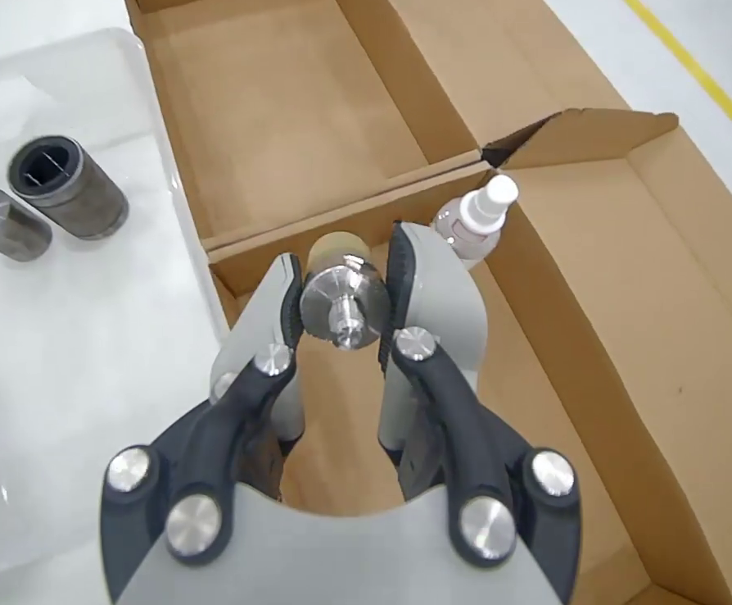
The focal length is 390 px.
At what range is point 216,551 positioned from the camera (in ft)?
0.191

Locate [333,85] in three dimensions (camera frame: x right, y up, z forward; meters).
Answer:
(-0.034, 0.211, 0.359)

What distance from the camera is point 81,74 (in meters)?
0.255

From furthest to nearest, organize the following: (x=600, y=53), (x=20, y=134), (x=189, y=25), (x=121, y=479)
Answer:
(x=600, y=53), (x=189, y=25), (x=20, y=134), (x=121, y=479)

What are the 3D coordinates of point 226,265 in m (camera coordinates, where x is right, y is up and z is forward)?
(-0.091, 0.024, 0.249)

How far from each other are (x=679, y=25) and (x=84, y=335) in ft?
7.512

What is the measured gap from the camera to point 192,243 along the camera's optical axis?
21.3 cm

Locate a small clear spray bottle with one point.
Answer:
(477, 218)

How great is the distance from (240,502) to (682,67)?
2.047m

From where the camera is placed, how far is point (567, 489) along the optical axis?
7.1cm

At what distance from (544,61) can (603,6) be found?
154.1 centimetres

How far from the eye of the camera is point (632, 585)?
283 millimetres

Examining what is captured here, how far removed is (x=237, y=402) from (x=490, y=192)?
0.514ft

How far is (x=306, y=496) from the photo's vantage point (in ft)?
0.903

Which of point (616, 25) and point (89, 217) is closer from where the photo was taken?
point (89, 217)

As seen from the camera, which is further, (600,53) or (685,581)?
(600,53)

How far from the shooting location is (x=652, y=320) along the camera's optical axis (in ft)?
0.940

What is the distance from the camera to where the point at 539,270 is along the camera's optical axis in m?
0.281
